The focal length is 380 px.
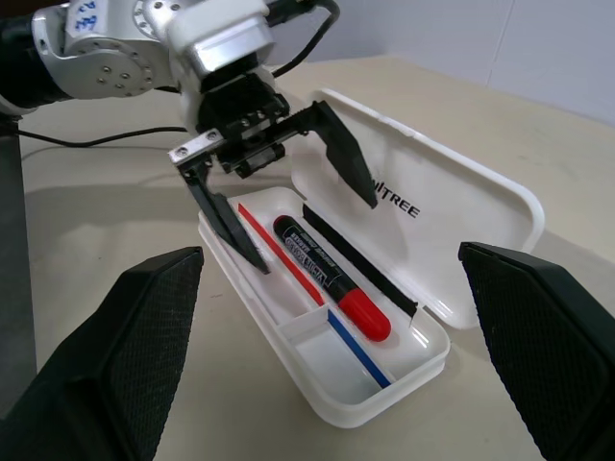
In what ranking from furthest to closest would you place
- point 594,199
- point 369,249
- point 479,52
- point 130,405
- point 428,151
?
point 479,52, point 594,199, point 369,249, point 428,151, point 130,405

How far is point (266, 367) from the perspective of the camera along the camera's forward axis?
21.1 centimetres

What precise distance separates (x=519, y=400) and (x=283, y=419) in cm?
13.9

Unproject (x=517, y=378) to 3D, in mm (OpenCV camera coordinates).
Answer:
(43, 30, 76)

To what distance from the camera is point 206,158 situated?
21.9cm

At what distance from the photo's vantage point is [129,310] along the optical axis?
0.213 ft

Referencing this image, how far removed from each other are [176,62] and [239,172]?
0.250 feet

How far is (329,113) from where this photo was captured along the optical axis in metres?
0.232

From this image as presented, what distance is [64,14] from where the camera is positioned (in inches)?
9.42

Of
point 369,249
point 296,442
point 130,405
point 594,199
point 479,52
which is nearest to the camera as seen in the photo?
point 130,405

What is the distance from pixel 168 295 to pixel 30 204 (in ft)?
1.078

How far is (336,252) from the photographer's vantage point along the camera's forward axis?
0.289 metres

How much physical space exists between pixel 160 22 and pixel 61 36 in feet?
0.279

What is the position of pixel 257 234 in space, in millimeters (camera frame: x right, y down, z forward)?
(-38, 5, 298)

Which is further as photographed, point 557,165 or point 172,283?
point 557,165

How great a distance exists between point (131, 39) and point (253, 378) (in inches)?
8.44

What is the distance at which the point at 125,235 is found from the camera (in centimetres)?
29.8

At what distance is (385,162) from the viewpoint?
253 mm

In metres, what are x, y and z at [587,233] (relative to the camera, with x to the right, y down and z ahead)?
(0.253, 0.005, 0.336)

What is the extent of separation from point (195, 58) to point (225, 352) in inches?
6.14

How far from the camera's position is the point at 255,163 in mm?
245

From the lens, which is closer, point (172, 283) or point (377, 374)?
point (172, 283)

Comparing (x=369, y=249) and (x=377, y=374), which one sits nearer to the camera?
(x=377, y=374)
